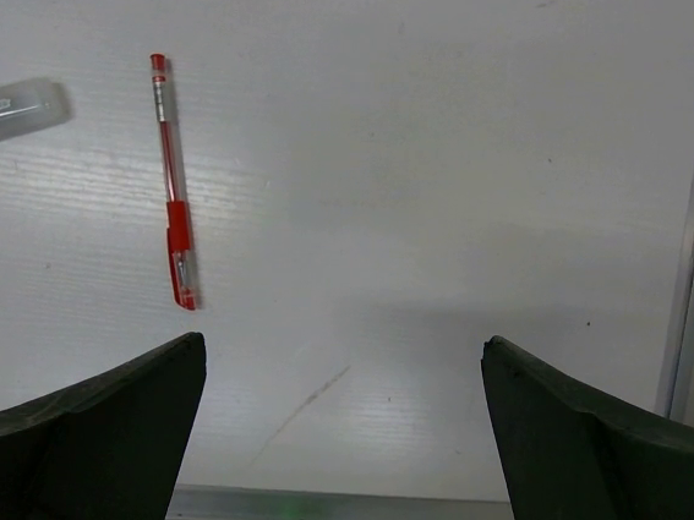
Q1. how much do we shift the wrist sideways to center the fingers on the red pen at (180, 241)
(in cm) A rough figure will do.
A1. 10 centimeters left, approximately.

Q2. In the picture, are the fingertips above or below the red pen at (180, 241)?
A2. In the picture, the fingertips are below the red pen at (180, 241).

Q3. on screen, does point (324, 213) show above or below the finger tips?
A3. In the shot, point (324, 213) is above the finger tips.

